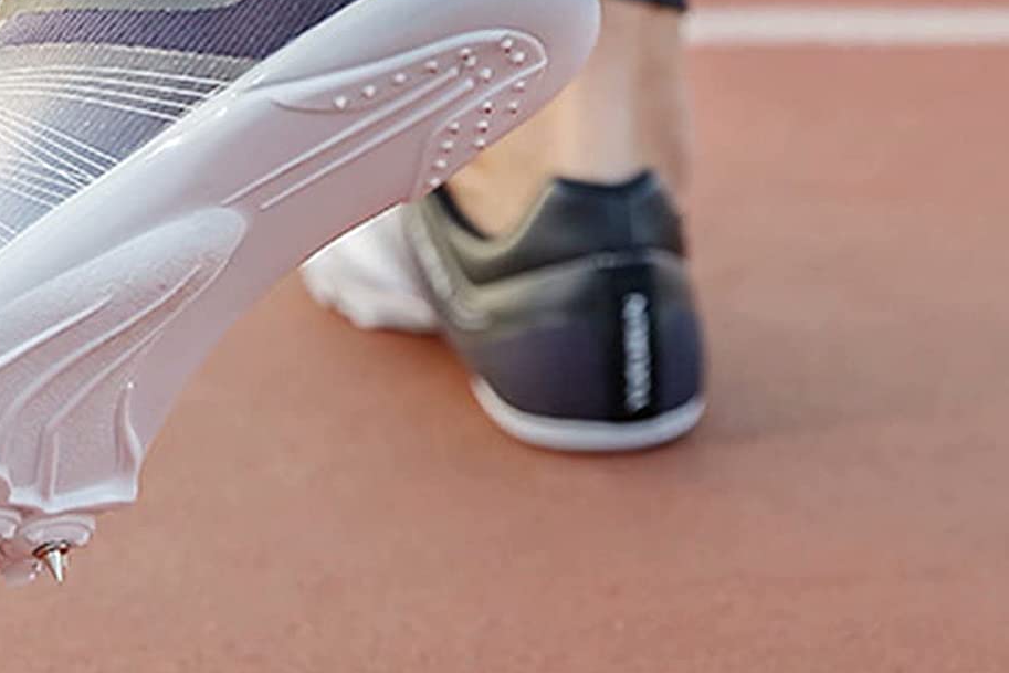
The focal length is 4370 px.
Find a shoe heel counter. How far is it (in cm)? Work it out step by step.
Position in the image: (595, 344)
Edges: (465, 360), (697, 327)
Apparent size = sqrt((697 - 465)^2 + (360 - 327)^2) = 234 px
Actual size: about 6.9 cm
Distance = focal length * actual size / apparent size = 4370 * 6.9 / 234 = 128.9 cm
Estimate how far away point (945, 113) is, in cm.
166.6
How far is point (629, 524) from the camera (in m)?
1.24
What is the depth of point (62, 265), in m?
1.00
